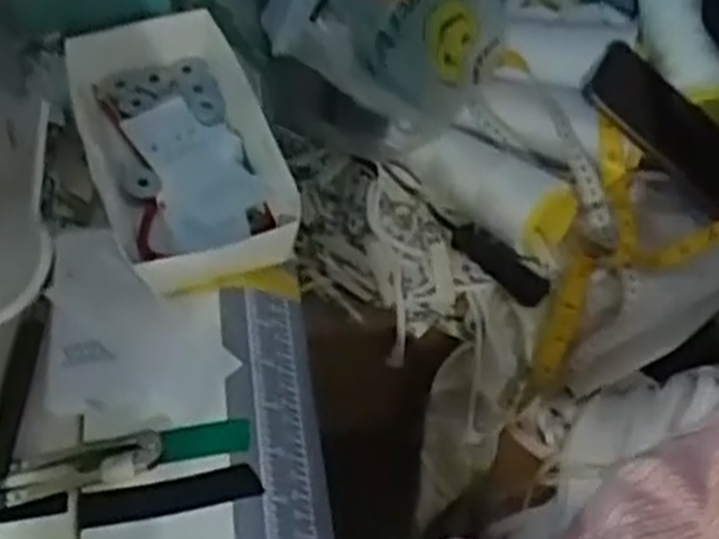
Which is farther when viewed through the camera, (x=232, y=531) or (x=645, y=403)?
(x=645, y=403)

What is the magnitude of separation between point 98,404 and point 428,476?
352 mm

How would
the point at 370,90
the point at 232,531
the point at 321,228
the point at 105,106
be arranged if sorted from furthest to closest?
the point at 321,228
the point at 370,90
the point at 105,106
the point at 232,531

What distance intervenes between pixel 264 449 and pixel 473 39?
400mm

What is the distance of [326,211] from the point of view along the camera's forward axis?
2.553ft

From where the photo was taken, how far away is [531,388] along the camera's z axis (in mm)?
754

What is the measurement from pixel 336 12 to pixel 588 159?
0.798ft

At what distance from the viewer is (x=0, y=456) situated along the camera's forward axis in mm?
447

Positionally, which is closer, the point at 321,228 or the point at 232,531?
the point at 232,531

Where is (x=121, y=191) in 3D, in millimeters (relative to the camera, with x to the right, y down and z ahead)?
(-130, -43, 546)

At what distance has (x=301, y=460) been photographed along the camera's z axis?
1.523ft

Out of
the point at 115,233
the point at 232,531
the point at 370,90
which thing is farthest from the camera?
the point at 370,90

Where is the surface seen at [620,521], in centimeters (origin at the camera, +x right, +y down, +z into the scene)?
(9.7, 9.3, 36.1)

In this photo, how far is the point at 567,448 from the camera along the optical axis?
0.74m

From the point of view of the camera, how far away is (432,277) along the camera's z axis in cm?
73.3

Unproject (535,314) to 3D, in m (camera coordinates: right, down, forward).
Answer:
(0.130, 0.033, 0.723)

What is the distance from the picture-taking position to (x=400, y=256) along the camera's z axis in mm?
748

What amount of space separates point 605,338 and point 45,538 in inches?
18.90

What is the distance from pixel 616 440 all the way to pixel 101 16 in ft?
1.56

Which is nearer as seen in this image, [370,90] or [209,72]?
[209,72]

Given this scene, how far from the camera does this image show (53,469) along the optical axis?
1.451 ft

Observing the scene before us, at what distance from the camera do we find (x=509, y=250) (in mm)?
741

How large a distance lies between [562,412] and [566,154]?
210mm
